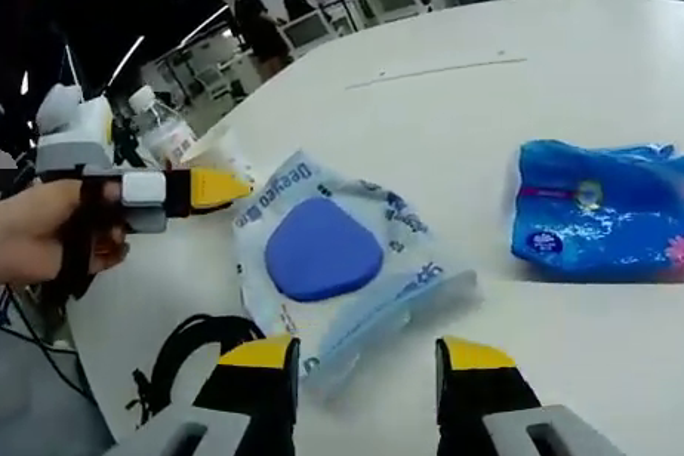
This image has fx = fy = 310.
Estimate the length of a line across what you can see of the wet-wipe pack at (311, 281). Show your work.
Real size ~ 12.9 cm
Edge pixels: (257, 325), (408, 204)
Size in the image = sqrt((408 - 257)**2 + (325 - 204)**2) = 193 px
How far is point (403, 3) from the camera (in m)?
2.260
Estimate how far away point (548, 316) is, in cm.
12.8
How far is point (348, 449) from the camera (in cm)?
11.4
